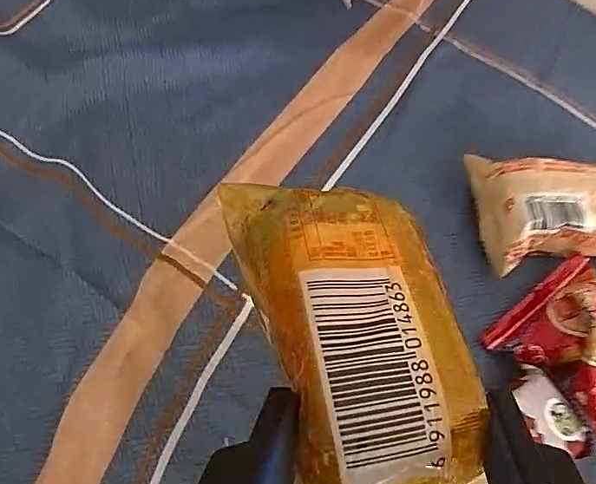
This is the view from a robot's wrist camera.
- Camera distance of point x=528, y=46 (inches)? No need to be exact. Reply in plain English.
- Point x=528, y=46 has a depth from the camera of 13 inches.
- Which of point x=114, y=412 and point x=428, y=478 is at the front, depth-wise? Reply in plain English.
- Of point x=114, y=412 and point x=428, y=478, the shallower in depth is point x=428, y=478.
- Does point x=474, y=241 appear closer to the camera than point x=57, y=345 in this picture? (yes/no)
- no
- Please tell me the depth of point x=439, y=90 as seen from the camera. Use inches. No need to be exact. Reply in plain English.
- The z-distance from the camera to point x=439, y=90 is 12 inches.
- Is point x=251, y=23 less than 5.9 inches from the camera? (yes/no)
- no
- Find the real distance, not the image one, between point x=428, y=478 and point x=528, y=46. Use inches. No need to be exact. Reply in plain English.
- Point x=528, y=46 lies at a distance from point x=428, y=478 of about 13 inches.
